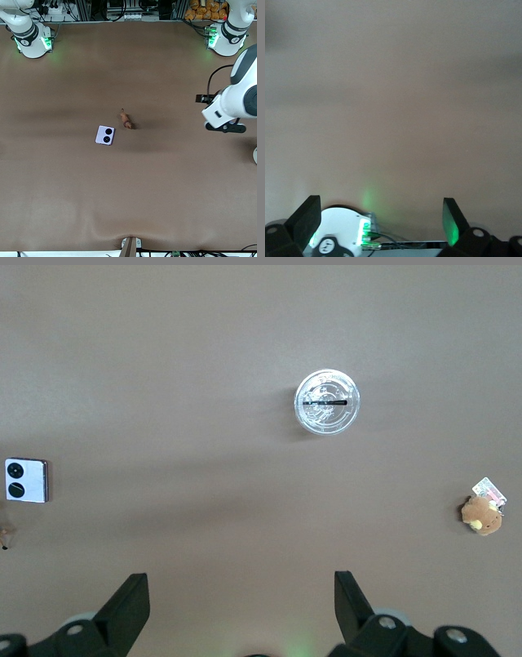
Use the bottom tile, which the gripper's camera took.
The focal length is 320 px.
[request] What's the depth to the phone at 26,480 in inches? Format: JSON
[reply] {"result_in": 24.2}
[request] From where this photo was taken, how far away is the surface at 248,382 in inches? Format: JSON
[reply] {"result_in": 23.4}
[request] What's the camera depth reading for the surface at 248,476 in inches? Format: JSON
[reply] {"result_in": 24.7}
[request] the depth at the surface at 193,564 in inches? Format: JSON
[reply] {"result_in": 26.0}
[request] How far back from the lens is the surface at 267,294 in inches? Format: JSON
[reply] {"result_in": 22.3}
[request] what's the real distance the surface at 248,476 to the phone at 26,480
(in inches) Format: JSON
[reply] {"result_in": 17.2}
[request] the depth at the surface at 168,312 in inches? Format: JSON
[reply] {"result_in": 22.6}
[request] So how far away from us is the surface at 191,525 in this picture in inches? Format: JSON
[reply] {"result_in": 25.4}
